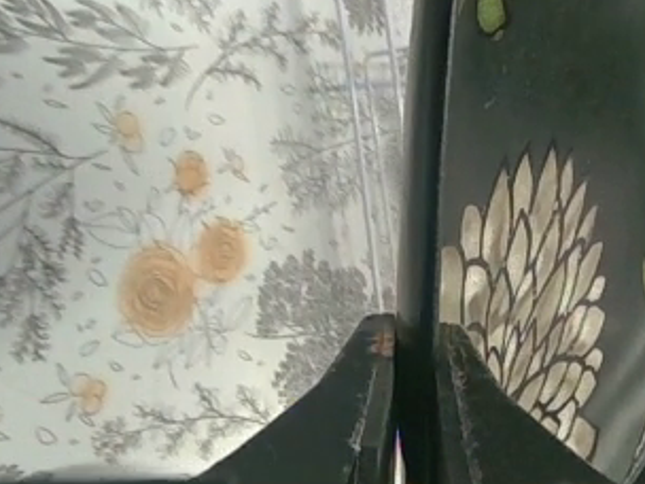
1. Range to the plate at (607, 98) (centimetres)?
19.3
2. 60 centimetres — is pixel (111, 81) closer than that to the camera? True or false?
true
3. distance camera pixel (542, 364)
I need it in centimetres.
20.2
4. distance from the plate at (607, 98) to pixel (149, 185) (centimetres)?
22.3
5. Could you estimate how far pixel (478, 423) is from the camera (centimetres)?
9.3
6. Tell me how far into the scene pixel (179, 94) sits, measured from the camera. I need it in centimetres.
38.0
